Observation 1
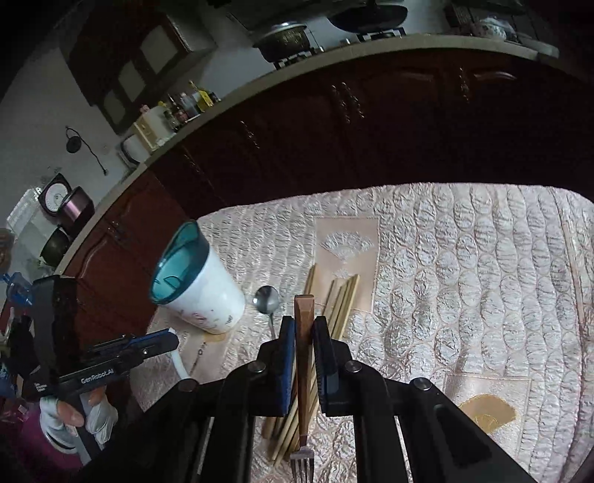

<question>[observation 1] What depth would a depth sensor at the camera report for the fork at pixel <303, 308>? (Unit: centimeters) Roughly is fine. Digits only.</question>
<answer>12</answer>
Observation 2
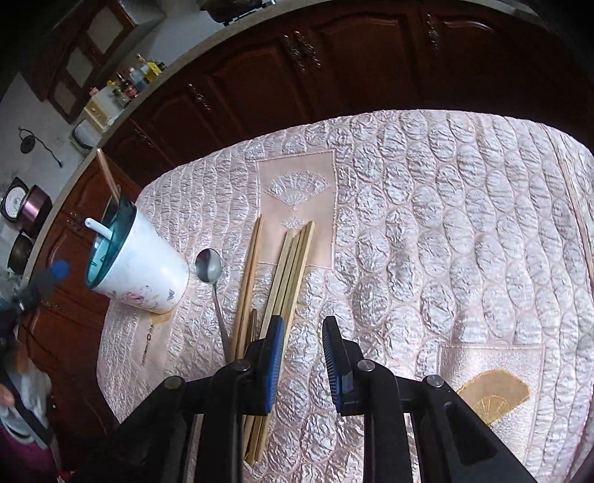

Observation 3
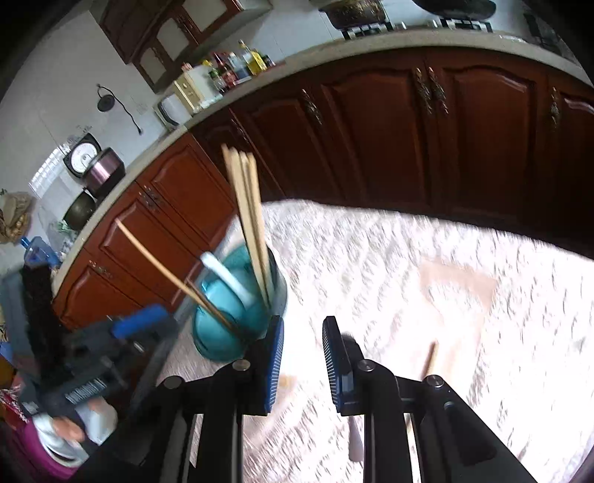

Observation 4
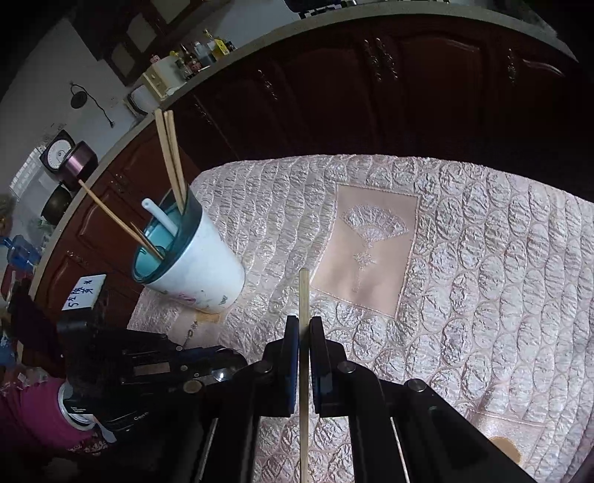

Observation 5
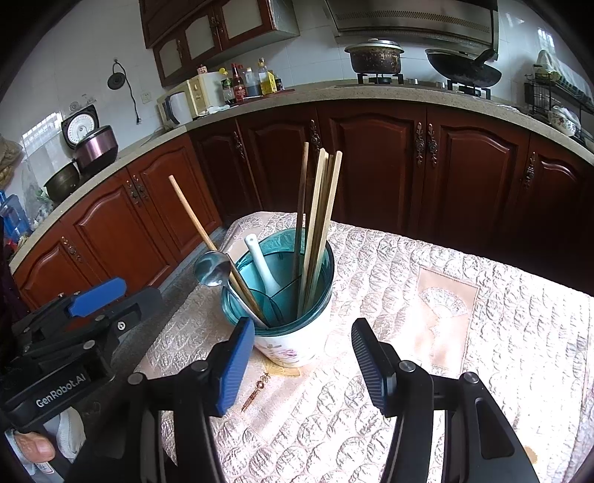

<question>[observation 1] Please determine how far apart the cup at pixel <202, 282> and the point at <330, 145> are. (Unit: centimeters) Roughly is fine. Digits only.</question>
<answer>76</answer>
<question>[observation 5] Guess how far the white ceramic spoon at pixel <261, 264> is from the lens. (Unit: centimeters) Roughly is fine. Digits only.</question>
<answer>27</answer>
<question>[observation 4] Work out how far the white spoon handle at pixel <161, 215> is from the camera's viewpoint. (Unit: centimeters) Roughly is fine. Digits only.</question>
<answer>26</answer>
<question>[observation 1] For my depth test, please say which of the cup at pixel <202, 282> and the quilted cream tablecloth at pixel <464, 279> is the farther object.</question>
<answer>cup</answer>
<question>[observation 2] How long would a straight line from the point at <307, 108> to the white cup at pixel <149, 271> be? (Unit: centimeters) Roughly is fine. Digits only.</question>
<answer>77</answer>
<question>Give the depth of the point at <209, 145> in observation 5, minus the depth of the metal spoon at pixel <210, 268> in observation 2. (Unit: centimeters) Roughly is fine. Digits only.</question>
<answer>81</answer>
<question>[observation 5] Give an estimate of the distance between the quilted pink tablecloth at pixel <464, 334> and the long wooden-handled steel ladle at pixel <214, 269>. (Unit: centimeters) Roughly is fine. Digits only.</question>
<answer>33</answer>
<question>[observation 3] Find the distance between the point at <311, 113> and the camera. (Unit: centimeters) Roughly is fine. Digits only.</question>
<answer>72</answer>
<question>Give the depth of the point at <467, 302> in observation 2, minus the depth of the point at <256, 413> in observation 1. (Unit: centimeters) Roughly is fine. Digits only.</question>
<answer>8</answer>
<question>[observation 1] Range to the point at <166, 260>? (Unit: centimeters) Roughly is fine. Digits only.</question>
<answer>33</answer>
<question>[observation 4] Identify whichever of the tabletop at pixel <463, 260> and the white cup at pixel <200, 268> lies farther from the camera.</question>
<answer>white cup</answer>
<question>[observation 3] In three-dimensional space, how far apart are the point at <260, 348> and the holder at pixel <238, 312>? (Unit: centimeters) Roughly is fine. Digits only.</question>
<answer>16</answer>
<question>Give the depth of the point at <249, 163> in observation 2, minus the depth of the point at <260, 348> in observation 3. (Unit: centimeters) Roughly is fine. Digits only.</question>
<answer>18</answer>
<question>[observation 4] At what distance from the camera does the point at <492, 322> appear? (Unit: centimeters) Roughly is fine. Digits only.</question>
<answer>15</answer>
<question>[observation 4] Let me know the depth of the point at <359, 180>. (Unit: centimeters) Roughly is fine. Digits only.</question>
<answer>25</answer>
